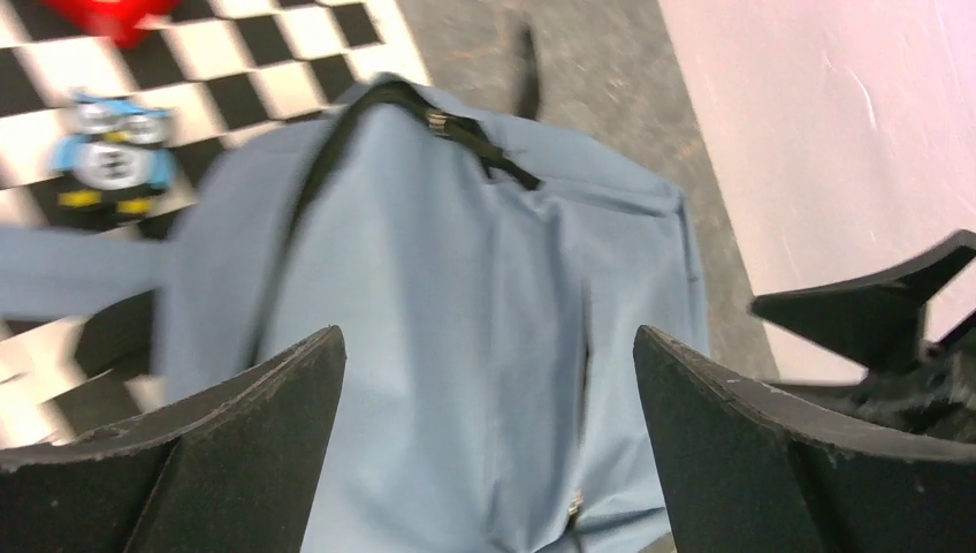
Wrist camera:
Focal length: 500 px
Q: Forward gap along the gripper's pointing direction between gripper tips and the small owl toy near (109, 156) (inches)? Number only.
A: 5.9
Q: How far do I shift left or right to line up with the small owl toy near (109, 156) (inches)? Number only. Use signs: + is right.
A: -8.4
